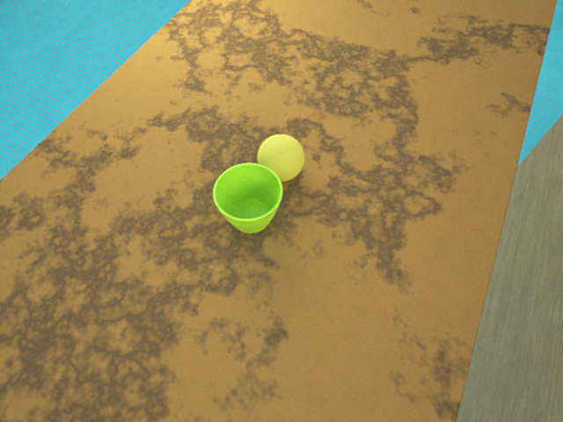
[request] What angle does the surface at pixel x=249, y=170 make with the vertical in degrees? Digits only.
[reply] 11
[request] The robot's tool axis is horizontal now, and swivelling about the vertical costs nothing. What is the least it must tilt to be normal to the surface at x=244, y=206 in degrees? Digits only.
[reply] 89
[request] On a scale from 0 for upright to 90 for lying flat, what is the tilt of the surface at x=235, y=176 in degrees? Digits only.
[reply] 12
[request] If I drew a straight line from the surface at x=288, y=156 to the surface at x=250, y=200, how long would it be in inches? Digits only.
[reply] 3
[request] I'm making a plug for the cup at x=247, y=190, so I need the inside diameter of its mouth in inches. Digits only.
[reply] 3
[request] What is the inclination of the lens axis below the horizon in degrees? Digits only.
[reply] 59
